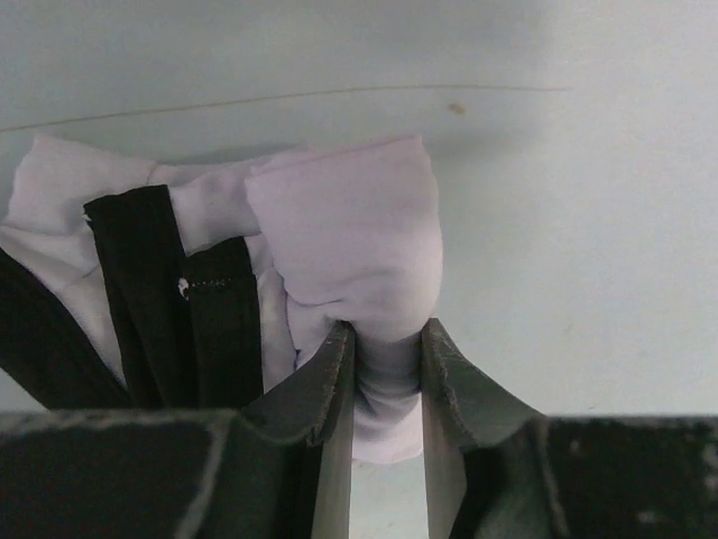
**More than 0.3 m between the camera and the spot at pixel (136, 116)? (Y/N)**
N.

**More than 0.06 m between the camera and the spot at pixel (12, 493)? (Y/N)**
N.

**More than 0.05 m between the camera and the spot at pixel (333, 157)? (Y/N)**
Y.

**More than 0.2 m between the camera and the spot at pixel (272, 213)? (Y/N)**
N.

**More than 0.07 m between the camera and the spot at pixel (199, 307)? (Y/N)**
Y.

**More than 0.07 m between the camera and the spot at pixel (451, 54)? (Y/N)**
Y.

